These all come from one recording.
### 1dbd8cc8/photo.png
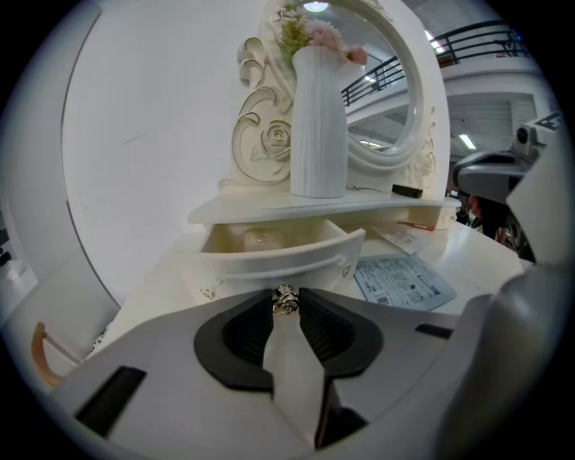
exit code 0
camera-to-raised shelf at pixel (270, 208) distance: 145 mm
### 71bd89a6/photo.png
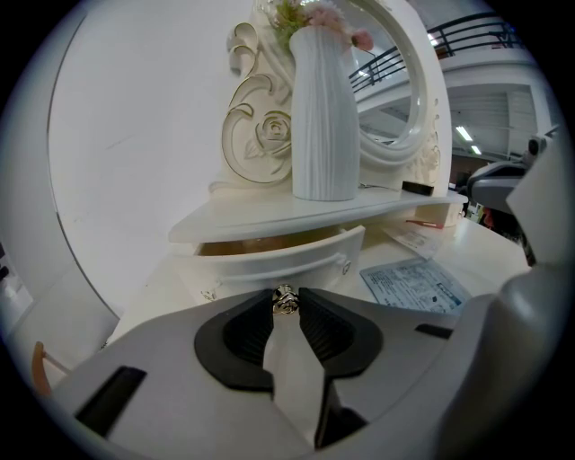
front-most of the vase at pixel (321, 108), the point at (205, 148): The vase at pixel (321, 108)
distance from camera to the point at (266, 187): 217 mm
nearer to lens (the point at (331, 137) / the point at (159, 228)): The point at (331, 137)
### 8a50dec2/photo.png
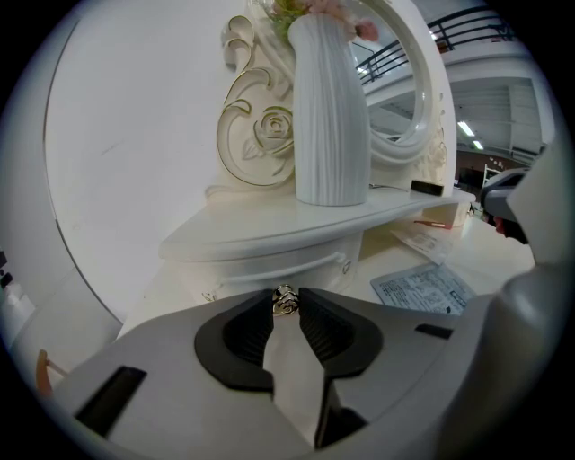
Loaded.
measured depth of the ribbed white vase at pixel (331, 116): 99 mm
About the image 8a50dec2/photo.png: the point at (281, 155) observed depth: 180 mm
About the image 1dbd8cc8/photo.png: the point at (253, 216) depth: 137 mm
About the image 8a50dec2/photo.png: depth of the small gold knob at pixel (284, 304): 101 mm
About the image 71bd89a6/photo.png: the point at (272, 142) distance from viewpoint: 178 mm
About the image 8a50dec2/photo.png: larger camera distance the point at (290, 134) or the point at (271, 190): The point at (271, 190)
